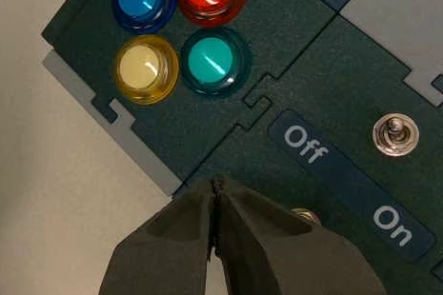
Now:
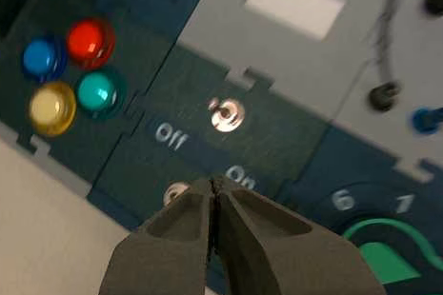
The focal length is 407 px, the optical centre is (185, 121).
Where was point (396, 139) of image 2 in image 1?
out of view
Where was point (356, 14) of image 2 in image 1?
out of view
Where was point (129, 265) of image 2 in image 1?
on the gripper
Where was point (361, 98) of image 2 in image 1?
out of view
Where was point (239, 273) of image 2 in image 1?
on the gripper
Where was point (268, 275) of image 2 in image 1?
on the gripper
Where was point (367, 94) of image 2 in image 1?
out of view
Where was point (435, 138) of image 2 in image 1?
out of view
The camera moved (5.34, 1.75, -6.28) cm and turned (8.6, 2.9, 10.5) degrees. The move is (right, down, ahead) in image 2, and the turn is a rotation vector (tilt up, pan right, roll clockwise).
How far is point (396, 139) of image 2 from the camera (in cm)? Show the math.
Same point in image 1: out of view, so can't triangulate
Depth ≈ 20.3 cm
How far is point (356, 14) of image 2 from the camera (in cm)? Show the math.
Same point in image 1: out of view, so can't triangulate
Depth ≈ 21.6 cm
